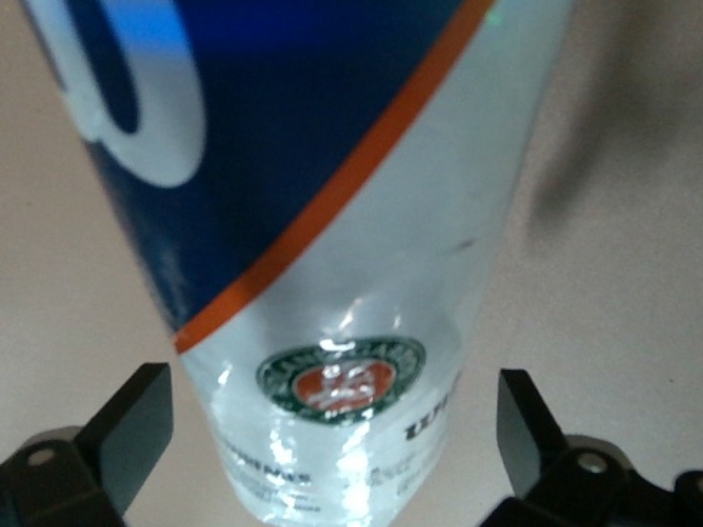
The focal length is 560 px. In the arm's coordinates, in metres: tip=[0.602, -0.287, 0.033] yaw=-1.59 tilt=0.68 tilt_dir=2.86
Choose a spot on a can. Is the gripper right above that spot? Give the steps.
Can: pixel (300, 37)
Going straight down, the gripper lands at: (335, 399)
Error right in the picture ≈ 0.013 m (measured in the arm's xy plane; from this camera angle, the point appears left of the landing spot)
Error up in the picture ≈ 0.134 m
Picture right, in the arm's axes = (cos(yaw), sin(yaw)) = (cos(-1.59), sin(-1.59)) = (-0.019, -1.000)
Picture up, in the arm's axes = (-sin(yaw), cos(yaw)) = (1.000, -0.019)
Move = error right · picture right + error up · picture up = 0.013 · (-0.019, -1.000) + 0.134 · (1.000, -0.019) = (0.134, -0.016) m
Goal = tip + move = (0.602, -0.287) + (0.134, -0.016) = (0.736, -0.303) m
Length of the move = √(0.134² + (-0.016)²) = 0.135 m
Lined up (within 0.02 m)? 0.135 ≥ 0.02, so no
